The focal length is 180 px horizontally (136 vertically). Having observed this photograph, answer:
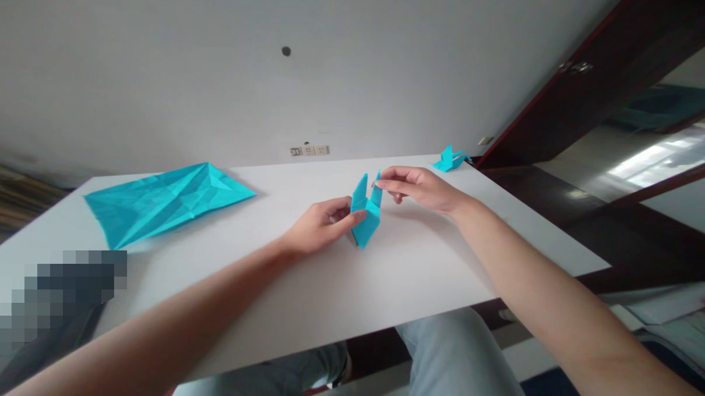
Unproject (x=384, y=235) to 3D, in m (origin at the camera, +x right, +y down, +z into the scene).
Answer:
(0.055, 0.085, 0.303)

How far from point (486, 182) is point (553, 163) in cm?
226.2

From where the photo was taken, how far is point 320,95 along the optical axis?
1125 mm

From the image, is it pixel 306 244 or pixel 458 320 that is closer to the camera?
pixel 306 244

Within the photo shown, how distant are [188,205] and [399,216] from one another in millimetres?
396

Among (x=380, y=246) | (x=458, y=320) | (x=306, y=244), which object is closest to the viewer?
(x=306, y=244)

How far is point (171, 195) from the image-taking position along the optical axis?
14.36 inches

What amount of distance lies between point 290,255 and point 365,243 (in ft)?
0.339

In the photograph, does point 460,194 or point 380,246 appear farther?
point 380,246

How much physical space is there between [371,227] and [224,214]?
266mm

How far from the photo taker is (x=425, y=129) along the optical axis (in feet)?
4.782

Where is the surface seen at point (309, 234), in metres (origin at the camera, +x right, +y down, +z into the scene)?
(-0.056, 0.063, 0.237)

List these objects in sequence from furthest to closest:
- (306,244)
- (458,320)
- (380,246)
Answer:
(458,320), (380,246), (306,244)

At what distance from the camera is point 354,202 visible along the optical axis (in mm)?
263

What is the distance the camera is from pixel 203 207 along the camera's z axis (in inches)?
13.37

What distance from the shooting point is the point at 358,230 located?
0.268m

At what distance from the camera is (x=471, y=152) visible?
5.306 ft

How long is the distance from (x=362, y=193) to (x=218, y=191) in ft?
1.029

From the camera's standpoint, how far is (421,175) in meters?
0.257

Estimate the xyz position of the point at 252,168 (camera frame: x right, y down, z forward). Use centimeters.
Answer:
(-24.5, -9.5, 45.1)

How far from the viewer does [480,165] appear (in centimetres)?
174.8

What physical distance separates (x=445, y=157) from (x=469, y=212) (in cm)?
27.6

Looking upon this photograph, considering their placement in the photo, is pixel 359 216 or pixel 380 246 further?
pixel 380 246
